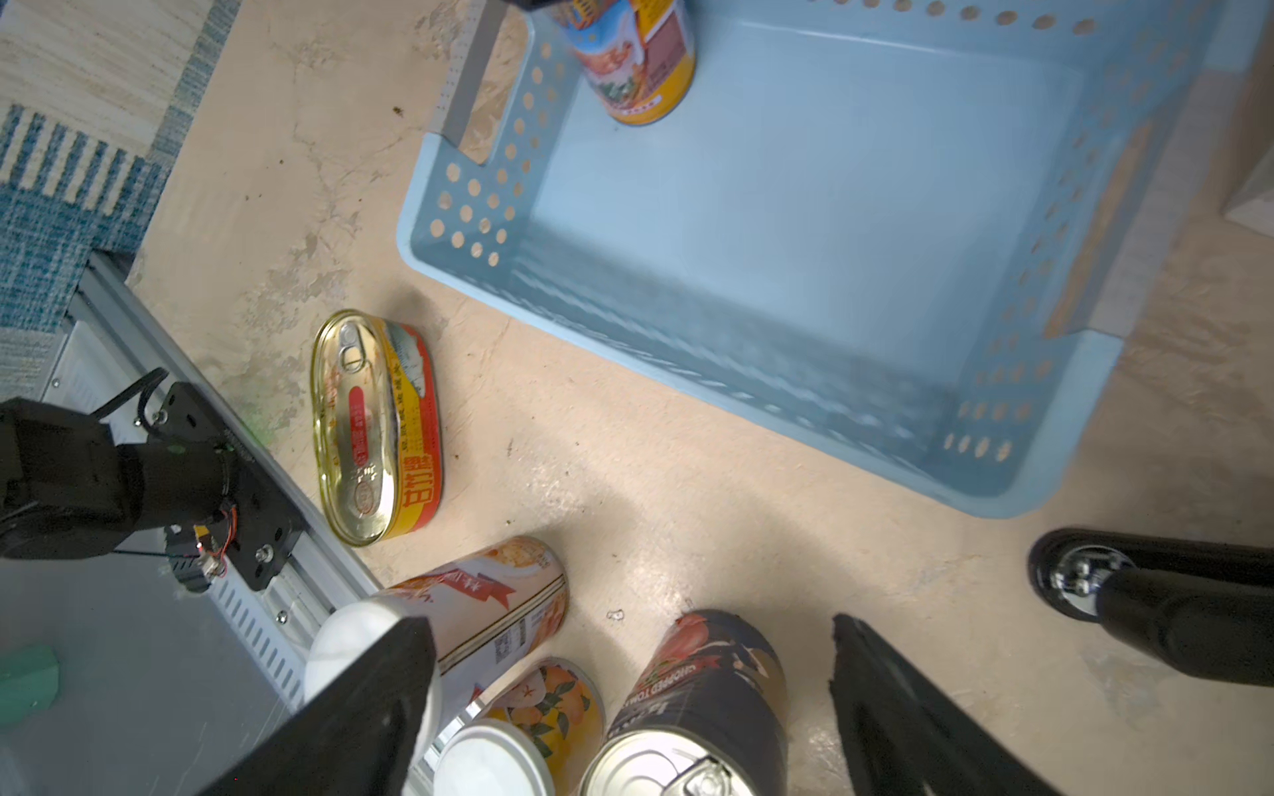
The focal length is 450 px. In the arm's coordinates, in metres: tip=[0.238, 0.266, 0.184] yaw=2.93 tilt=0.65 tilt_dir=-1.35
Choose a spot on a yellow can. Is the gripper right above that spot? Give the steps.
Yellow can: at (378, 438)
Spot straight below the gripper: (722, 525)
Gap right in the image ≈ -0.218 m
Gap up in the image ≈ 0.046 m
Image right, in the arm's axes = (cos(yaw), sin(yaw)) = (cos(2.93), sin(2.93)) = (-0.978, 0.210)
Image up, in the arm's axes = (-sin(yaw), cos(yaw)) = (-0.210, -0.978)
Move = gap right × image right + gap up × image up = -0.218 × (-0.978, 0.210) + 0.046 × (-0.210, -0.978) = (0.204, -0.091) m
Target = tip + move = (0.238, 0.266) + (0.204, -0.091) = (0.442, 0.175) m
Distance to move = √(0.204² + (-0.091)²) = 0.223 m
Lined up (within 0.02 m)? 0.223 ≥ 0.02, so no
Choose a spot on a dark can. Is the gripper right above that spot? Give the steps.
Dark can: at (697, 736)
Spot straight below the gripper: (722, 525)
Gap right in the image ≈ 0.001 m
Gap up in the image ≈ -0.054 m
Image right, in the arm's axes = (cos(yaw), sin(yaw)) = (cos(2.93), sin(2.93)) = (-0.978, 0.210)
Image up, in the arm's axes = (-sin(yaw), cos(yaw)) = (-0.210, -0.978)
Move = gap right × image right + gap up × image up = 0.001 × (-0.978, 0.210) + (-0.054) × (-0.210, -0.978) = (0.010, 0.053) m
Target = tip + move = (0.238, 0.266) + (0.010, 0.053) = (0.248, 0.319) m
Distance to move = √(0.010² + 0.053²) = 0.054 m
Lined up (within 0.02 m)? 0.054 ≥ 0.02, so no
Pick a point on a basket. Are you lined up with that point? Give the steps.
Basket: at (869, 250)
Spot straight below the gripper: (722, 525)
Gap right in the image ≈ 0.082 m
Gap up in the image ≈ 0.140 m
Image right, in the arm's axes = (cos(yaw), sin(yaw)) = (cos(2.93), sin(2.93)) = (-0.978, 0.210)
Image up, in the arm's axes = (-sin(yaw), cos(yaw)) = (-0.210, -0.978)
Move = gap right × image right + gap up × image up = 0.082 × (-0.978, 0.210) + 0.140 × (-0.210, -0.978) = (-0.110, -0.120) m
Target = tip + move = (0.238, 0.266) + (-0.110, -0.120) = (0.128, 0.146) m
Distance to move = √((-0.110)² + (-0.120)²) = 0.163 m
Lined up (within 0.02 m)? 0.163 ≥ 0.02, so no
